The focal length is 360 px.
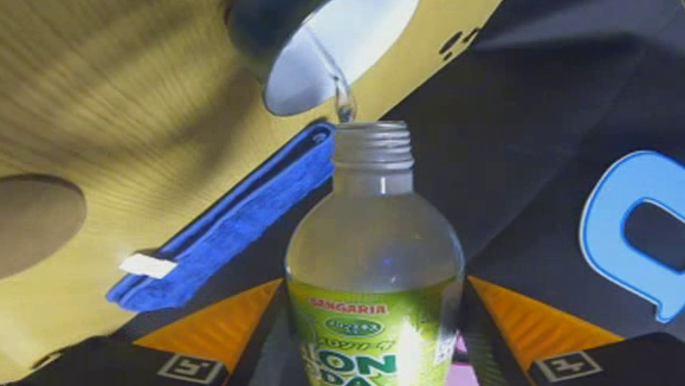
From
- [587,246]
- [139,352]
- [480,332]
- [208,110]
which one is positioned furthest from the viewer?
[587,246]

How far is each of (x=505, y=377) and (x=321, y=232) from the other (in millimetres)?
79

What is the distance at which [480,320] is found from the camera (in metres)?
0.12

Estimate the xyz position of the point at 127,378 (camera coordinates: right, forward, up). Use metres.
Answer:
(-0.057, 0.064, -0.056)

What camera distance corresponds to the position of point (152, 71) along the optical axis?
149mm

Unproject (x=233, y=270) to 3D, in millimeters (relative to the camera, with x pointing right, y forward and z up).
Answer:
(-149, 461, -121)

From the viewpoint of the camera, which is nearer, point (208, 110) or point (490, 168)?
point (208, 110)

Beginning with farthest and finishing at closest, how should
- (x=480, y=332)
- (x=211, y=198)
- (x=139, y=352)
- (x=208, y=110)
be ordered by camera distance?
(x=211, y=198)
(x=208, y=110)
(x=480, y=332)
(x=139, y=352)

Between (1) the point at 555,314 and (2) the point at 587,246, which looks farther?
(2) the point at 587,246

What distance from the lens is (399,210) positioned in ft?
0.39

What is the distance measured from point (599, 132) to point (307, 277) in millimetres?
612

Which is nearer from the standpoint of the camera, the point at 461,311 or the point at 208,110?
the point at 461,311

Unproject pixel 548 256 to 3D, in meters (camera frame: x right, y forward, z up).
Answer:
(0.291, 0.444, -0.111)

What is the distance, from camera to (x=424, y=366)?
11.8 cm

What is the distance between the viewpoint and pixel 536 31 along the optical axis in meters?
0.53

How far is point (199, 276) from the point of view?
1.338 feet

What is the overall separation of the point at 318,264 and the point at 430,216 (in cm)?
4.3

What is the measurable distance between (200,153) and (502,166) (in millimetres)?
438

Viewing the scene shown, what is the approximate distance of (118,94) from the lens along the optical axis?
0.14 m

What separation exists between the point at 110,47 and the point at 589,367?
0.21 metres

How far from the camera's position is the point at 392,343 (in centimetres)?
11.1

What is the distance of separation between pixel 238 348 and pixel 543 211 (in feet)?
1.65

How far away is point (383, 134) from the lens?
119 mm
